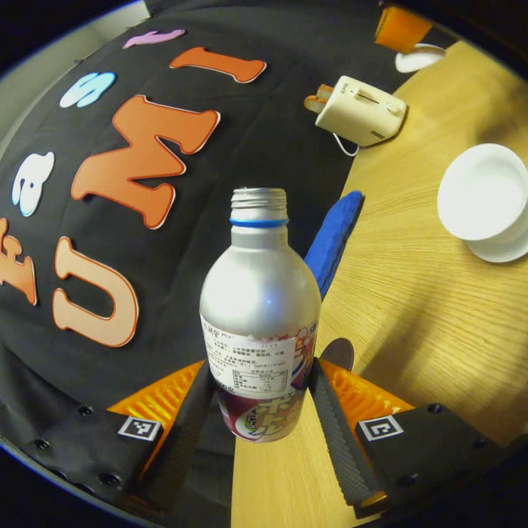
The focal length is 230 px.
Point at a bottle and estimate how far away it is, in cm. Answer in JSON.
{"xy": [261, 299], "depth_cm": 9.1}
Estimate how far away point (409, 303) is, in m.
0.183
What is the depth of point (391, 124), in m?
0.297
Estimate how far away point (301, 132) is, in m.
0.481
